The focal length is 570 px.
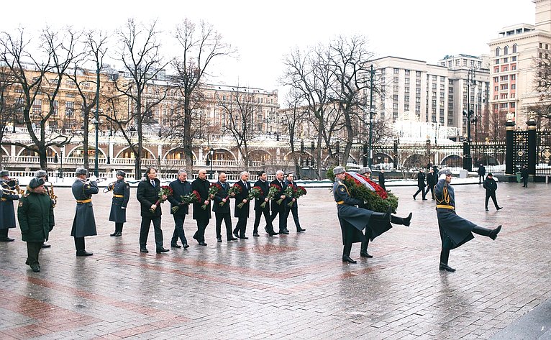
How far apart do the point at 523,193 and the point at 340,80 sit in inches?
852

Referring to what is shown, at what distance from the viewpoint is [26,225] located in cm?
959

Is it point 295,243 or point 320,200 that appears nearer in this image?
point 295,243

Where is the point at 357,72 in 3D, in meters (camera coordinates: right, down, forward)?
(7.18, -8.61, 50.44)

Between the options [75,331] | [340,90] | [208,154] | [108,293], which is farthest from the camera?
[208,154]

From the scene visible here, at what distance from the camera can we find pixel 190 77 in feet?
145

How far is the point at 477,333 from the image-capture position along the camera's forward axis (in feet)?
20.2

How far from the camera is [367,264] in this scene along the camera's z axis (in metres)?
10.2

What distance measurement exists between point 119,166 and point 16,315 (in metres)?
59.0

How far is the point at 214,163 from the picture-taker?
68688 millimetres

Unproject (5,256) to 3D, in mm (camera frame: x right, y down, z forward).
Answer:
(-5195, 1674, 11023)

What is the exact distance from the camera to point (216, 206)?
42.7ft

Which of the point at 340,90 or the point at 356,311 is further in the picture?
the point at 340,90

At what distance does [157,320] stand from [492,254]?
24.1ft

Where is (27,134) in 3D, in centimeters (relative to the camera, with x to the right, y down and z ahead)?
(-2770, -402, 6406)

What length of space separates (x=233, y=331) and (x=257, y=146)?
6648 cm

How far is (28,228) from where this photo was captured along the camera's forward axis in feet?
31.6

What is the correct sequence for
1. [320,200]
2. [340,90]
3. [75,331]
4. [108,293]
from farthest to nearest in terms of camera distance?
[340,90] > [320,200] > [108,293] > [75,331]

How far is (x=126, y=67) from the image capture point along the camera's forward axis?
4375 cm

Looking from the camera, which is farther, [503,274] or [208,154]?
[208,154]

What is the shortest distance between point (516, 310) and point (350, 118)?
4497cm

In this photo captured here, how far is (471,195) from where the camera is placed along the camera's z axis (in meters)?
30.5

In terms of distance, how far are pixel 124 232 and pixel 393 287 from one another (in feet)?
28.2
